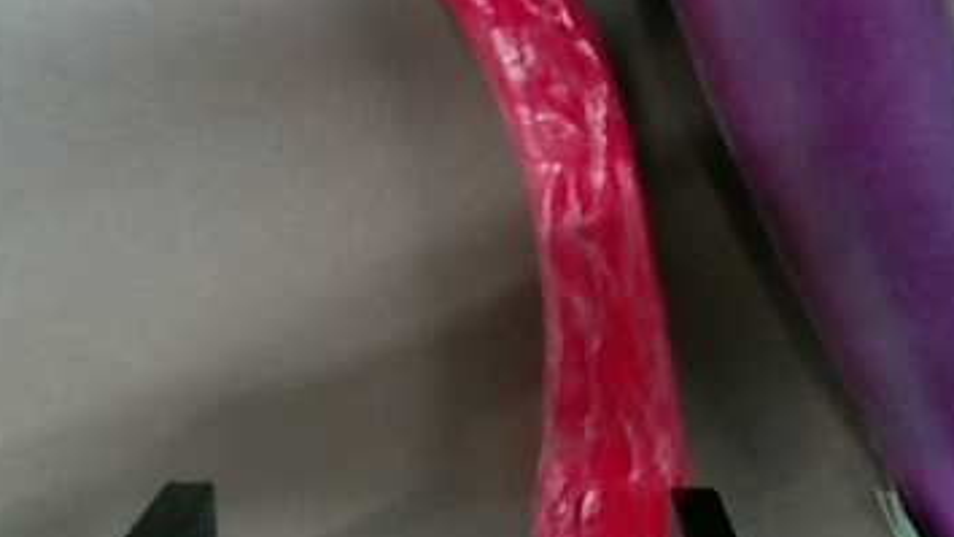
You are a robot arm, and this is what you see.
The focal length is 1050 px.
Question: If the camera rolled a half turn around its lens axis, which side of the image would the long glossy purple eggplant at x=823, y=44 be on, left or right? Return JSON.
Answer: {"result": "left"}

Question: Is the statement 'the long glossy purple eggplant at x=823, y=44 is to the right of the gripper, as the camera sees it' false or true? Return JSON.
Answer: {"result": "true"}

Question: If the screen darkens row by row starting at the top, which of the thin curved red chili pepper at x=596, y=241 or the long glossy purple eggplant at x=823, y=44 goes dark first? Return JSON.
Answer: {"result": "the long glossy purple eggplant"}

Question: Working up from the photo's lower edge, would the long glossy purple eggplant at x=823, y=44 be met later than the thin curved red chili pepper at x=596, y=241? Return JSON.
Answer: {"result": "yes"}

